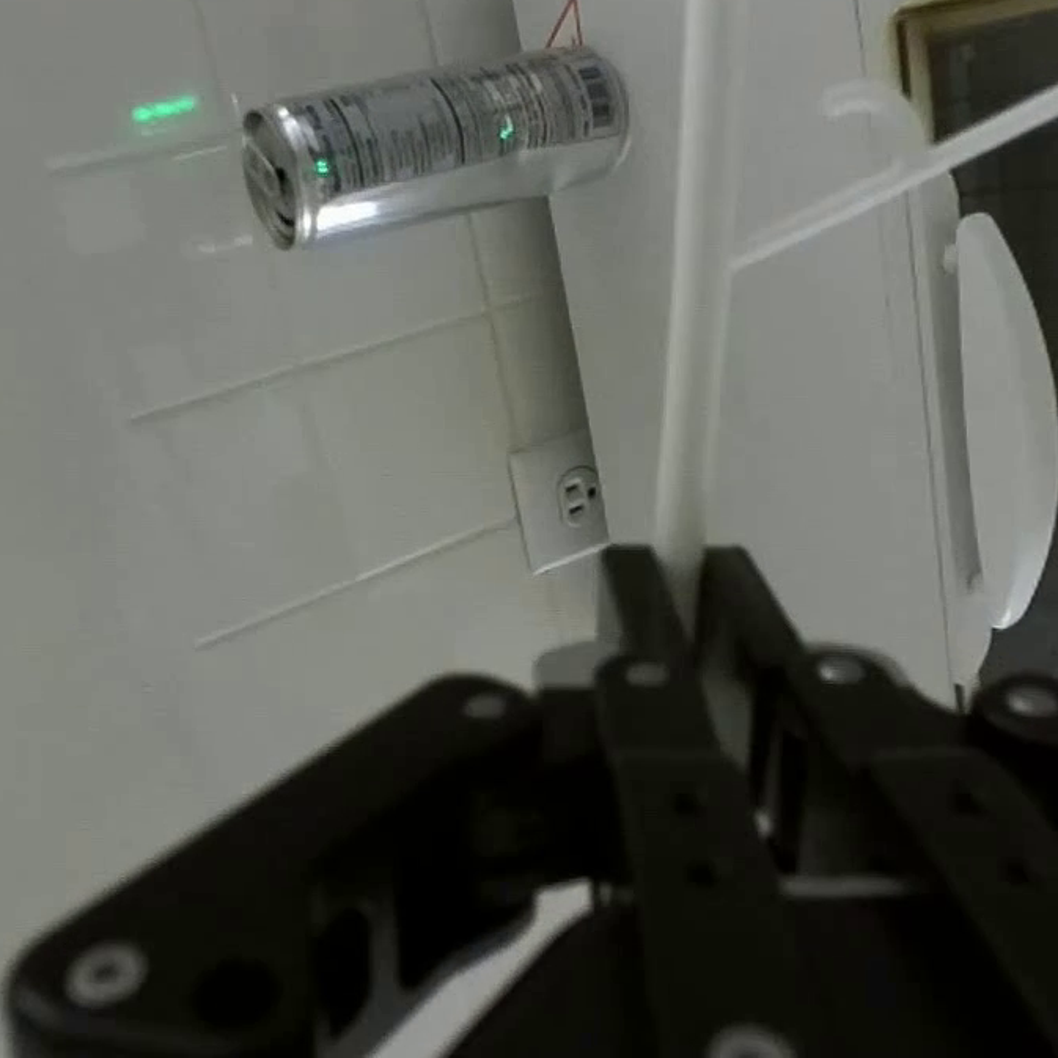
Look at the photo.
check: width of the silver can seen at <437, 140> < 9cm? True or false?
true

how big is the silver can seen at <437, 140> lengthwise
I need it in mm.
164

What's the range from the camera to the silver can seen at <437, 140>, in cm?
45.3

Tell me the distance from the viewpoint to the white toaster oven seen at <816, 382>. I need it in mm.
452

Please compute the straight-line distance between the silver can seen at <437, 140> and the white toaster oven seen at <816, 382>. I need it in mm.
176

